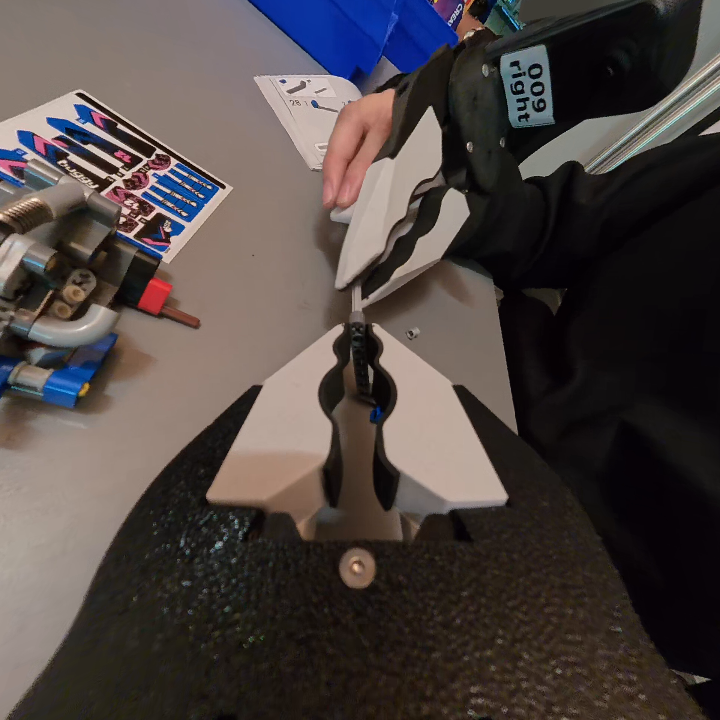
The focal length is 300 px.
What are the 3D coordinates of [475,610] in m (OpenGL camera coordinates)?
(0.017, -0.038, -0.045)

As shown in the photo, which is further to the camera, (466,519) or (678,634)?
(678,634)

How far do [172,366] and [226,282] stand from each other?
57mm

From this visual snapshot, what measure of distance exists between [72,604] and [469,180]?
25.8 cm

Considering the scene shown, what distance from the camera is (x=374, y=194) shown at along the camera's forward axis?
146 millimetres

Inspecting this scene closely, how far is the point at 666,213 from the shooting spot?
283mm

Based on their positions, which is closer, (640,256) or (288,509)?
(288,509)

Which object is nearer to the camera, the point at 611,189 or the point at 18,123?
the point at 18,123

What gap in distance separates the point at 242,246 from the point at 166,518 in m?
0.159

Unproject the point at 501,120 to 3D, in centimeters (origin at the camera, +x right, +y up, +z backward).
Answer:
(8.9, 15.0, -18.9)

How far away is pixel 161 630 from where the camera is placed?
0.043 metres

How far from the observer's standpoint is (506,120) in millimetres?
192

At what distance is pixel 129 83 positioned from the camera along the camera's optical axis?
186 mm

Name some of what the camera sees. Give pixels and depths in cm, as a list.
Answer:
- open instruction booklet (308, 105): 27.4 cm
- black beam (360, 366): 14.8 cm
- sticker sheet (117, 171): 15.7 cm

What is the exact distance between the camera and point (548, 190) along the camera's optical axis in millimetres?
320

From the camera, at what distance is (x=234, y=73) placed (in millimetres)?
251

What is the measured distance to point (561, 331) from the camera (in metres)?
0.333

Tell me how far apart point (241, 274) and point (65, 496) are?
122mm
